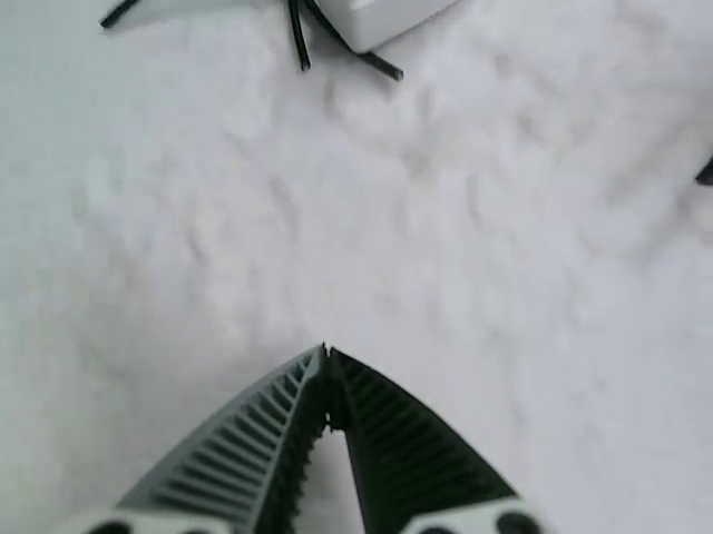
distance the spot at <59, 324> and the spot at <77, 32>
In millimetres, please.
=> 116 mm
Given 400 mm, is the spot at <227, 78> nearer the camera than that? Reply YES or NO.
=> YES
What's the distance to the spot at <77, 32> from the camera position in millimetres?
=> 199 mm
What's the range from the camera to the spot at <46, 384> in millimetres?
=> 165 mm
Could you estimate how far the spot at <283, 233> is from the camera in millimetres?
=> 159 mm
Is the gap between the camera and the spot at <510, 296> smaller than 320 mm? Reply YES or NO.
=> YES
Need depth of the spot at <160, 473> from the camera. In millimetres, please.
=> 85 mm
